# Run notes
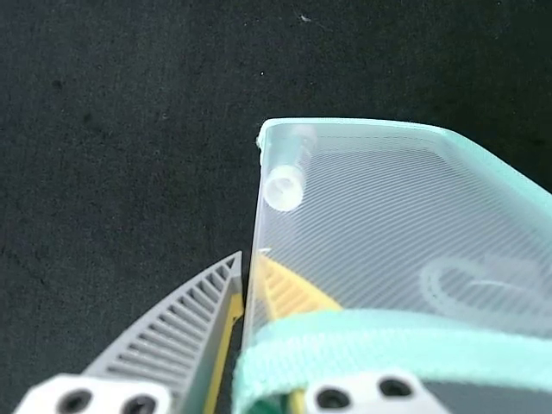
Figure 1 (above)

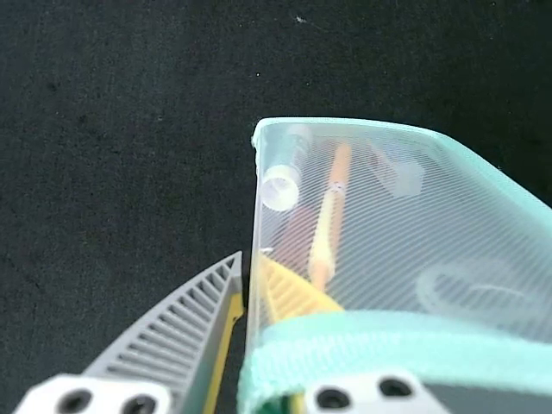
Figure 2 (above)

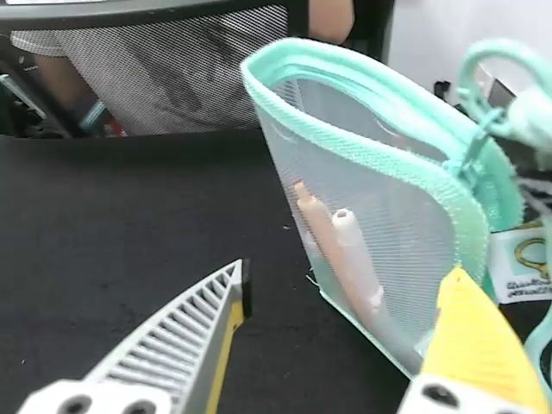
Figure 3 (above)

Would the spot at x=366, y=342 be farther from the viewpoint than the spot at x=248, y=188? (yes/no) No
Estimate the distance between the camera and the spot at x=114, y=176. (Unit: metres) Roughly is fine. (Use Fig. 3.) 0.45
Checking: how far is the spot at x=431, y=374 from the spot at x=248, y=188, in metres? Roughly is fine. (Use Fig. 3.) 0.35
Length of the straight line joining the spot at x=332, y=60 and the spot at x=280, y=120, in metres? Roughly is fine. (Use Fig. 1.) 0.05
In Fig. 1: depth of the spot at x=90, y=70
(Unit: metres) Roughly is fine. 0.23
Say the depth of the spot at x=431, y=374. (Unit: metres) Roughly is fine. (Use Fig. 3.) 0.08
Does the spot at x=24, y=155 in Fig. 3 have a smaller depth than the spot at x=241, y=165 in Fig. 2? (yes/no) No
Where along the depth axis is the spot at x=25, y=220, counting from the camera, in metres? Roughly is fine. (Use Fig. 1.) 0.24
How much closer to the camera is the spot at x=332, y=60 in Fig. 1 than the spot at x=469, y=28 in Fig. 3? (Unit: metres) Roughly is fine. 1.48
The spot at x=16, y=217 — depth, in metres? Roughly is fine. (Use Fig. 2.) 0.24
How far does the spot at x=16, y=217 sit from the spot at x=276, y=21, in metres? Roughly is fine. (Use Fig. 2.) 0.19
